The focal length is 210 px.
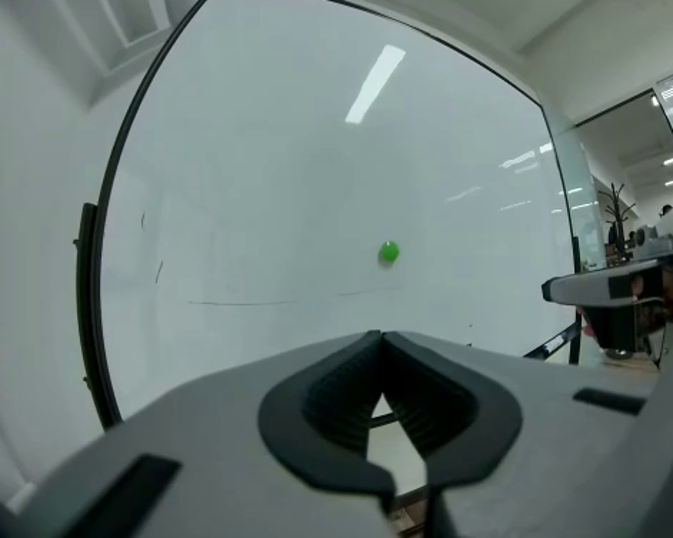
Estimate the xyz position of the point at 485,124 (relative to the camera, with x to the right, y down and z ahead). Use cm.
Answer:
(36.8, -36.0, 38.4)

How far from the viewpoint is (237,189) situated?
28.5cm

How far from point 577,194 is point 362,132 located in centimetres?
174.8

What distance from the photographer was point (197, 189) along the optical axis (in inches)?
10.76

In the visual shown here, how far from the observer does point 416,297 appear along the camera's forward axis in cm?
34.4

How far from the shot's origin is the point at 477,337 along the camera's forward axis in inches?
14.77

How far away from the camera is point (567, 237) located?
0.47 meters

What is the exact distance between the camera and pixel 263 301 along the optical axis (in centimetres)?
29.7

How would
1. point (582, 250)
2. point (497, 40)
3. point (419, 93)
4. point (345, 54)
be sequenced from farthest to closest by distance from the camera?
point (497, 40) → point (582, 250) → point (419, 93) → point (345, 54)

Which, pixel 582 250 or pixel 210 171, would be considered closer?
pixel 210 171

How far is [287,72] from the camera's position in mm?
287

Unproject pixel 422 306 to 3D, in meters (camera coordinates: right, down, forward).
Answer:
(0.141, 0.066, 0.346)

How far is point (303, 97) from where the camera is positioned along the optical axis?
0.970 ft

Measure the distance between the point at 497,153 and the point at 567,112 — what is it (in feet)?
7.65

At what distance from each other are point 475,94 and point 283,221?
0.59 metres

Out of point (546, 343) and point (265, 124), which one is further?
point (546, 343)

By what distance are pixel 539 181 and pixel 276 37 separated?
78.8cm

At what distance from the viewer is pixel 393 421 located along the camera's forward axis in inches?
13.09

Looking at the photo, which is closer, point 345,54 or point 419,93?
point 345,54

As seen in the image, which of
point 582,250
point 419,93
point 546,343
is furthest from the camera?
point 582,250

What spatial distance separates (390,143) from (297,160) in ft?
0.55

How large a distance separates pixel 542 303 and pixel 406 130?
57.2cm

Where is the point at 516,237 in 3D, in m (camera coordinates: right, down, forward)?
(0.426, -0.060, 0.402)
